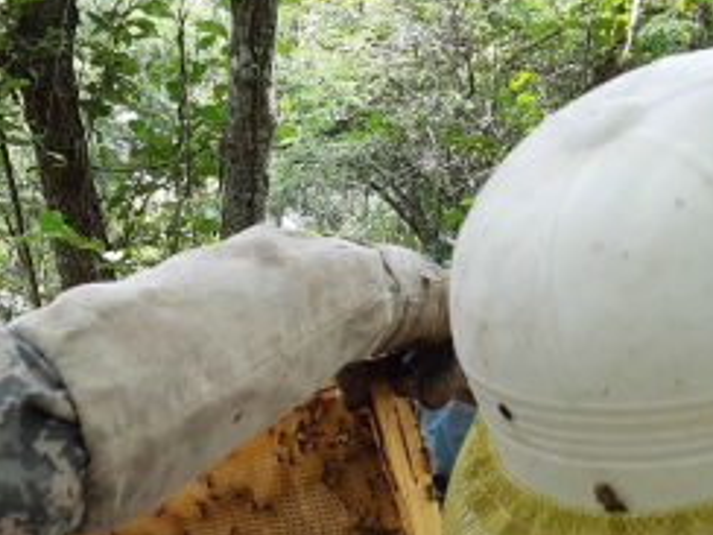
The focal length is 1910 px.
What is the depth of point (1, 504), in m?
1.462
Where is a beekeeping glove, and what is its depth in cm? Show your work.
Pixel: (220, 352)
Edge pixels: (80, 413), (428, 261)
Size in the image = sqrt((428 - 80)^2 + (413 - 261)^2) = 380 px
Actual size: about 31.0 cm
Distance from the camera = focal length * actual size / size in the image = 1910 * 31.0 / 380 = 155.8 cm
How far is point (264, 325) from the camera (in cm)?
158.5
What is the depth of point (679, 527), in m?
1.205
